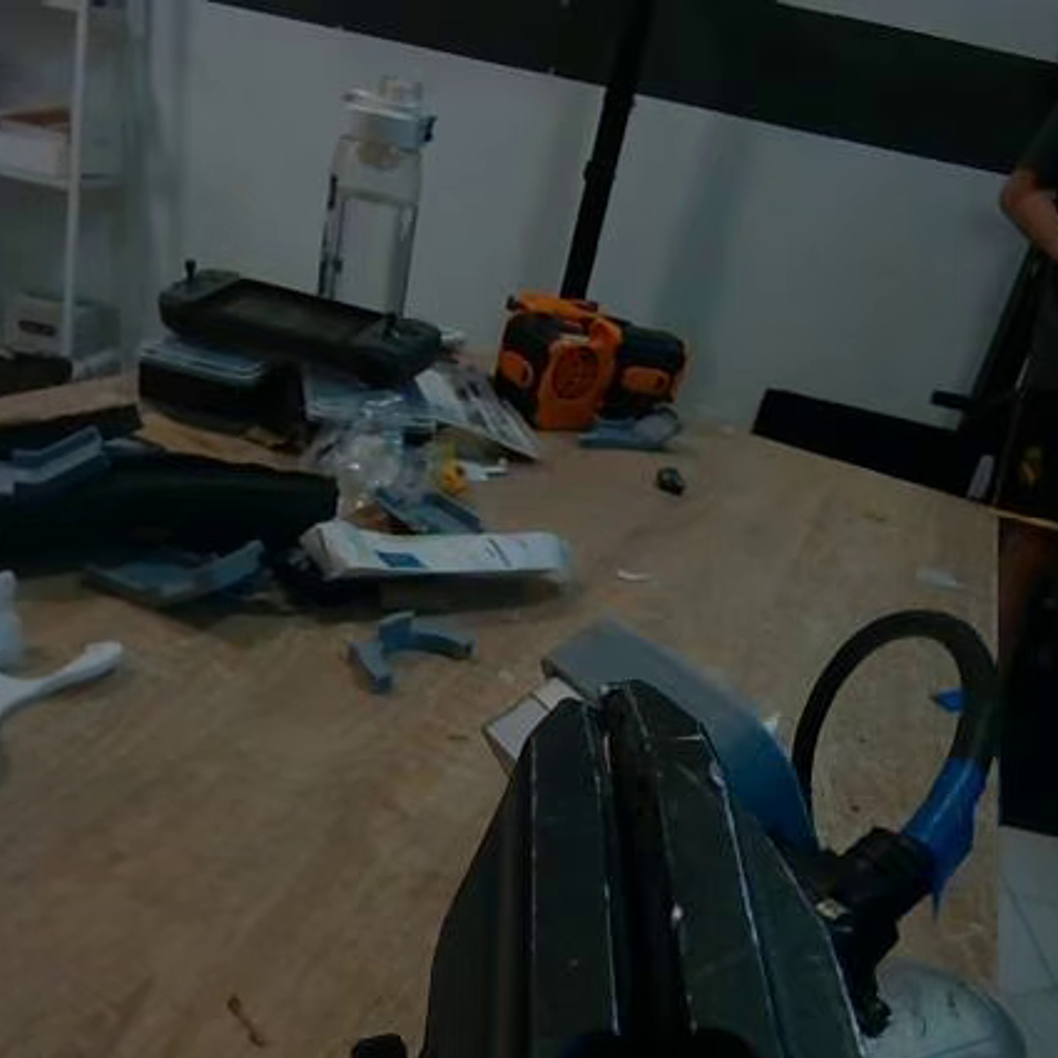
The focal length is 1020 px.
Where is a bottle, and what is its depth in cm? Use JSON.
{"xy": [377, 175], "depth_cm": 81.1}
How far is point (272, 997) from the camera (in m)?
0.295
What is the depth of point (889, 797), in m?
0.464
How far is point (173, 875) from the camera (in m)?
0.331
